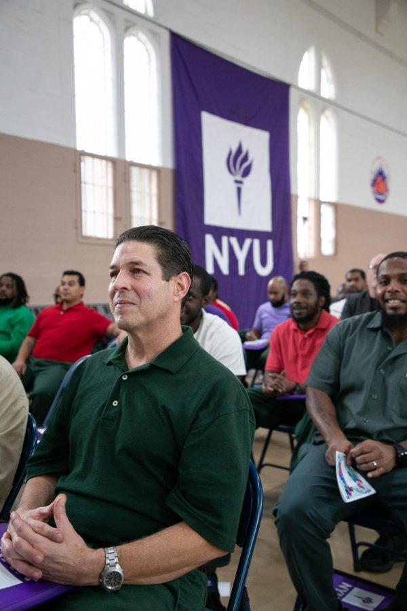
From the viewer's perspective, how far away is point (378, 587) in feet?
7.47

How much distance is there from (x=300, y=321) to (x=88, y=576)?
236 centimetres

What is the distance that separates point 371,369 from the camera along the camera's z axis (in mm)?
2225

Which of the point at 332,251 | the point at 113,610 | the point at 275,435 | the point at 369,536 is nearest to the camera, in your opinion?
the point at 113,610

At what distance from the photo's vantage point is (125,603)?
3.63ft

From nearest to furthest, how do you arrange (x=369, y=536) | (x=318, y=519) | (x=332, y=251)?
1. (x=318, y=519)
2. (x=369, y=536)
3. (x=332, y=251)

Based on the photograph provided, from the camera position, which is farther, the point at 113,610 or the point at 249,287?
the point at 249,287

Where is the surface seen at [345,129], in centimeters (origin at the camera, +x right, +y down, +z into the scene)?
(320, -397, 1222)

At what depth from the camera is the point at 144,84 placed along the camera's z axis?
827 cm

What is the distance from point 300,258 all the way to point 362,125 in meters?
3.96

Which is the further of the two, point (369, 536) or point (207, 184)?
point (207, 184)

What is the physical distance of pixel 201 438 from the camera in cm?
117

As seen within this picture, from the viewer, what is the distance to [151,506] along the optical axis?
1.21 m

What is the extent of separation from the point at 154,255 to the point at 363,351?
128 cm

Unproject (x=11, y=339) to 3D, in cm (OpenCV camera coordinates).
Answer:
(-169, 30, 476)

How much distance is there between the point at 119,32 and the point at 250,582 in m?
7.56

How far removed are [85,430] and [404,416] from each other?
4.45ft

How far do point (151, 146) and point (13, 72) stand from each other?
2399 millimetres

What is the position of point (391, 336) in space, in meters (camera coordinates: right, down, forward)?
(0.78, 0.13, 2.26)

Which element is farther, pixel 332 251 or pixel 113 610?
pixel 332 251

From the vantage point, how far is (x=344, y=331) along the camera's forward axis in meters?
2.40

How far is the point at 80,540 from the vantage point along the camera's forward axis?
111 cm

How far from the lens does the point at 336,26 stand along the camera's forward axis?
38.3ft
